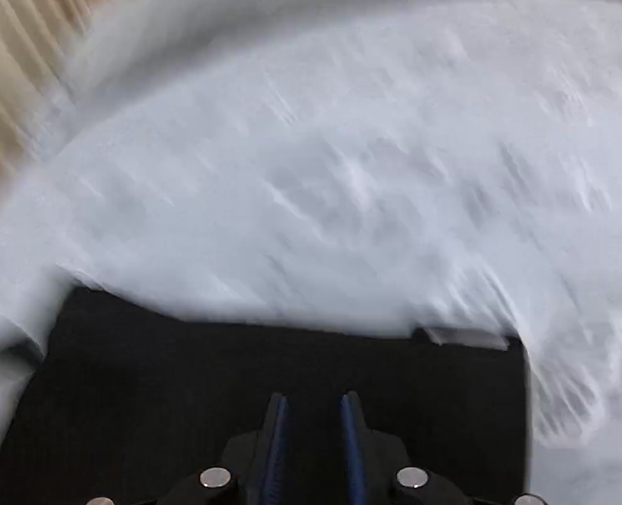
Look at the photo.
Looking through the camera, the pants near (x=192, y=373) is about 198 mm away.
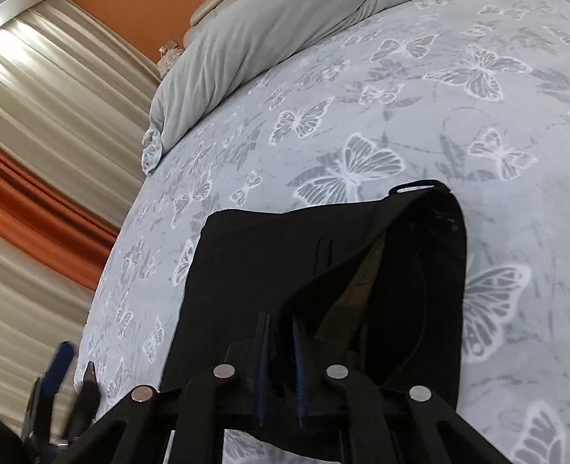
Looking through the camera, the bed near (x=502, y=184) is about 171 mm away.
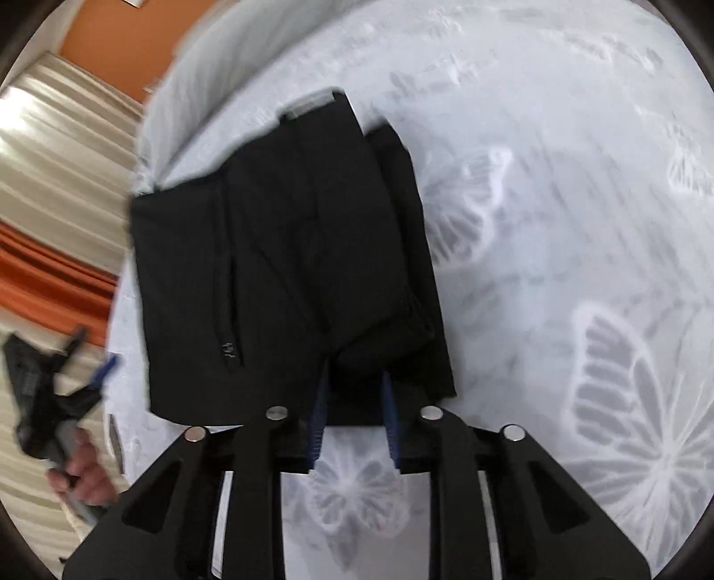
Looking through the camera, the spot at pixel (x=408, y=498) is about 97 mm away.
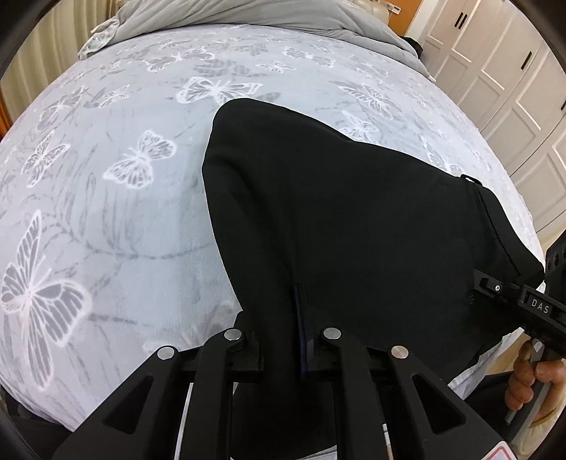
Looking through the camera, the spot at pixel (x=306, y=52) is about 387 mm away.
